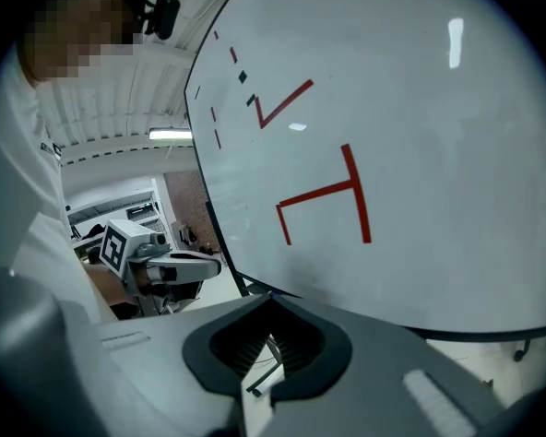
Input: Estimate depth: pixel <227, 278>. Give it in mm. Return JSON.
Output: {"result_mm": 2048}
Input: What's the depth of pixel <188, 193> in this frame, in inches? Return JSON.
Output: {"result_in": 156.1}
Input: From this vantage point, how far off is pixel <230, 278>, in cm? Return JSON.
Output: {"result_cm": 204.7}
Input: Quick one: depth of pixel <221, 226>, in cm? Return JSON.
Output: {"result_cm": 50.4}
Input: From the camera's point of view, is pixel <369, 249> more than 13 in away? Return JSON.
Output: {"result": false}
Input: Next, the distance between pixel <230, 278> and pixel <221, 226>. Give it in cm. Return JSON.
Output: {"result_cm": 186.8}
